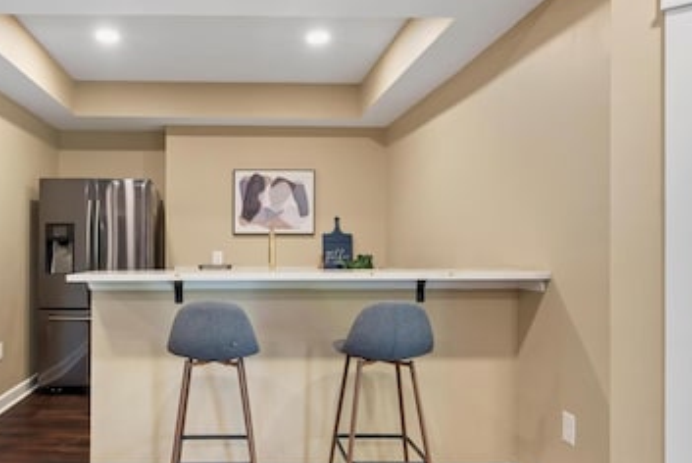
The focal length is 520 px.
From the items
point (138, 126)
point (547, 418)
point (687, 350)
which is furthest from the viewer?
point (138, 126)

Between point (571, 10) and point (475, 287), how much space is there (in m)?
1.24

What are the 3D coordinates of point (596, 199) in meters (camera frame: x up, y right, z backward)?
(0.12, 0.90, -2.20)

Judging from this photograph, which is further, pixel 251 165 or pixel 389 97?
pixel 251 165

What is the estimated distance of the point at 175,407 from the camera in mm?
2369

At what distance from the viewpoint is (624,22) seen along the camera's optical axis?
83.6 inches

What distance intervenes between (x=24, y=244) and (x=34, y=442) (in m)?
1.69

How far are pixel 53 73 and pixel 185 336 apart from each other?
264 cm

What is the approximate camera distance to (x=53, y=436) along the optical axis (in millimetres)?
2864

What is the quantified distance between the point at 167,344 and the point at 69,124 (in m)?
3.07

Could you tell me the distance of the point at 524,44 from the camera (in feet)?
8.83

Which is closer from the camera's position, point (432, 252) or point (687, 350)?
point (687, 350)

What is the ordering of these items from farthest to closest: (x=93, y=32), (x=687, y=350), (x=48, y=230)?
(x=48, y=230), (x=93, y=32), (x=687, y=350)

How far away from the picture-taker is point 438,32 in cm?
284

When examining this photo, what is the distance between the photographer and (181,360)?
2402 mm

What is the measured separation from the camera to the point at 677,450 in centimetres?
204

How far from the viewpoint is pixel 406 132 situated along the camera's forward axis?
4.48 meters

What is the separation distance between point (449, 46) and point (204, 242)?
2.76 metres

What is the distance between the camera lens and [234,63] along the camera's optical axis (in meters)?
3.79

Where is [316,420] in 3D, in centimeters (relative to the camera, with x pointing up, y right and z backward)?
(-93, -17, -253)

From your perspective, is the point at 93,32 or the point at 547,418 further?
the point at 93,32

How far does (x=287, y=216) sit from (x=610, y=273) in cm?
315

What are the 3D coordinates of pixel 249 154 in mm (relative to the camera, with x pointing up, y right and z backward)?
(731, -940, -4790)
